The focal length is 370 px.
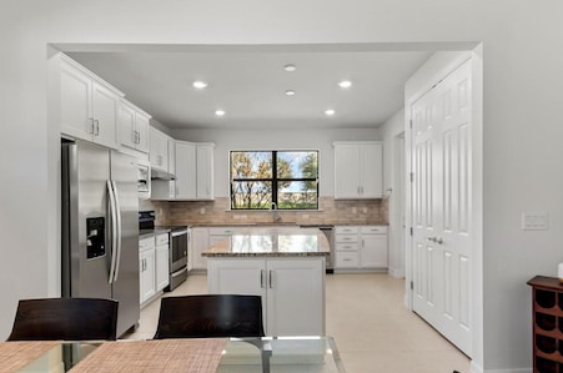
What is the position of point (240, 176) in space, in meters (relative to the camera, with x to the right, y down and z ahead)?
(-0.77, -0.18, 6.96)

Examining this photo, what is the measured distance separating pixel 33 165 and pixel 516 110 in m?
3.14

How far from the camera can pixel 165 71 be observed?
3.93 meters

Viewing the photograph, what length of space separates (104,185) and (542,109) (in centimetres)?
324

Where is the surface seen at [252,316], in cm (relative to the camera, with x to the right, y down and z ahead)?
(-13, 58, 163)

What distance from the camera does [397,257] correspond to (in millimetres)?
5959

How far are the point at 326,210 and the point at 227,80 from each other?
343cm

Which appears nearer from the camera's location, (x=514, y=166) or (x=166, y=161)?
(x=514, y=166)

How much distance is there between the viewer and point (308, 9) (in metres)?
2.43

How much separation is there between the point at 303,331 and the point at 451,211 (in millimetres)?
1591

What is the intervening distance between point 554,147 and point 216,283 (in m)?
2.51

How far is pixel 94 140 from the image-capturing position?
3.27 metres

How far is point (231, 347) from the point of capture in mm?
1293

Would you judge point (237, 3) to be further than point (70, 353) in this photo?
Yes

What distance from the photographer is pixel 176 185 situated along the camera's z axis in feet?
20.9

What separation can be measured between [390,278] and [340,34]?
14.5 ft

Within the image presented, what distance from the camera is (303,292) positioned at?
281 cm

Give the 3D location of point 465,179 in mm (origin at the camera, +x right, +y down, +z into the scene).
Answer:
(1441, -55, 2901)

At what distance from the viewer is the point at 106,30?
2.42 m

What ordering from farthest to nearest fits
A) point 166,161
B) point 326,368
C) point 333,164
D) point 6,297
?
point 333,164 → point 166,161 → point 6,297 → point 326,368

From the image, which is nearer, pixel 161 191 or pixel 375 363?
pixel 375 363

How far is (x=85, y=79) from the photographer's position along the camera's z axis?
3117 millimetres

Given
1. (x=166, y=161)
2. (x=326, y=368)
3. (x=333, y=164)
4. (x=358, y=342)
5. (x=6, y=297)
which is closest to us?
(x=326, y=368)
